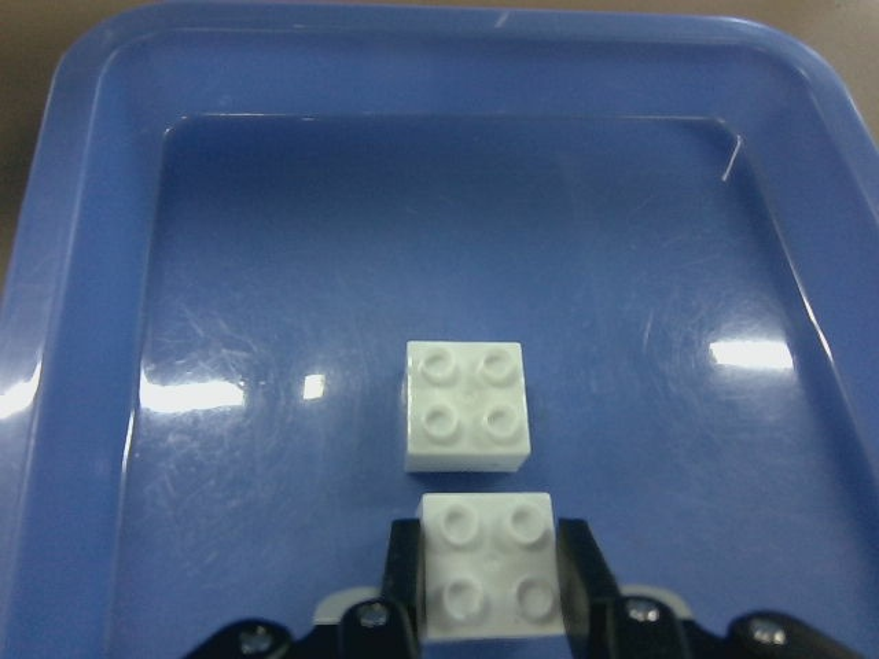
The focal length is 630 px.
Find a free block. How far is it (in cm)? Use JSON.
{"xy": [467, 404], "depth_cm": 16.7}
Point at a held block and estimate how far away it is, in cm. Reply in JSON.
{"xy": [488, 584], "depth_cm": 14.3}
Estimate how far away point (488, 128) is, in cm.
24.0
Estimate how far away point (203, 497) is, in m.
0.17
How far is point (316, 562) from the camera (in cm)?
16.5
